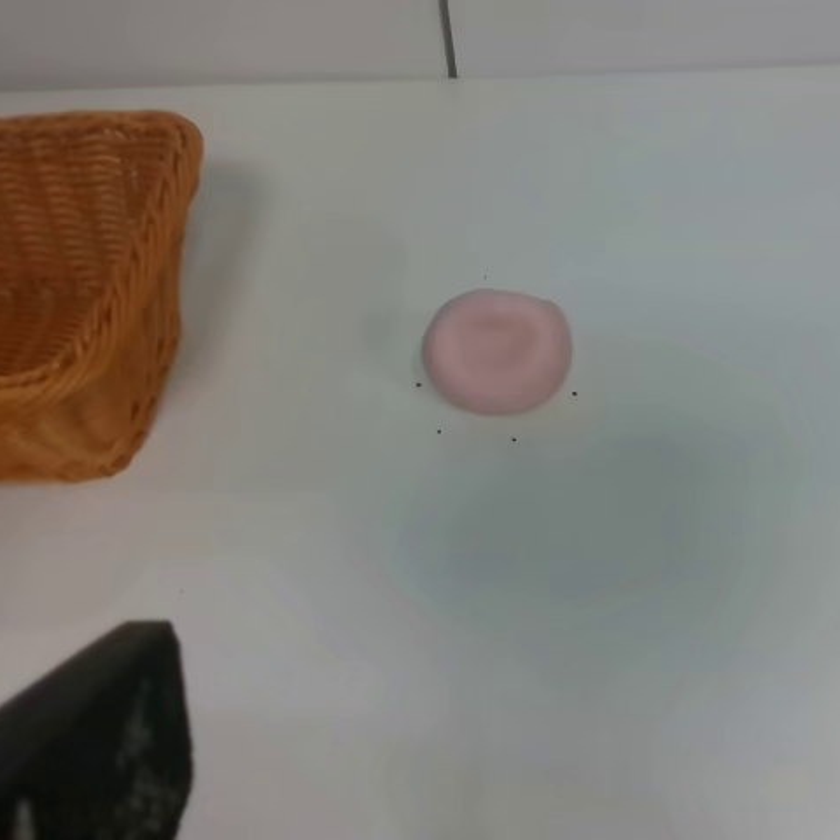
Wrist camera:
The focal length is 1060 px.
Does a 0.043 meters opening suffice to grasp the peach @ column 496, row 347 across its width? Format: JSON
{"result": false}

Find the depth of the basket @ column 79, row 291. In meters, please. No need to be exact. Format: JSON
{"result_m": 0.56}

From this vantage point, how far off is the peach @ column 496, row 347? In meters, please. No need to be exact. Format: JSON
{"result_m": 0.49}

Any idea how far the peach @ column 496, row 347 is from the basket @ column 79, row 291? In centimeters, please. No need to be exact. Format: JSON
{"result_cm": 23}

